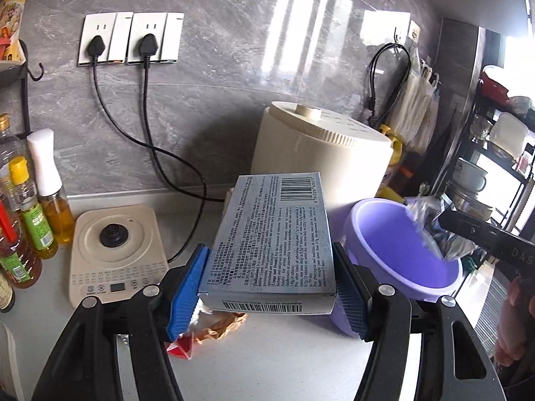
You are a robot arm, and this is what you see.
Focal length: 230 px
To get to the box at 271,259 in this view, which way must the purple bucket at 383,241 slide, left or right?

left

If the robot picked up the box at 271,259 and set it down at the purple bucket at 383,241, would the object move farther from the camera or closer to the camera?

farther

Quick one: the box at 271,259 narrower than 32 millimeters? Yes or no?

no

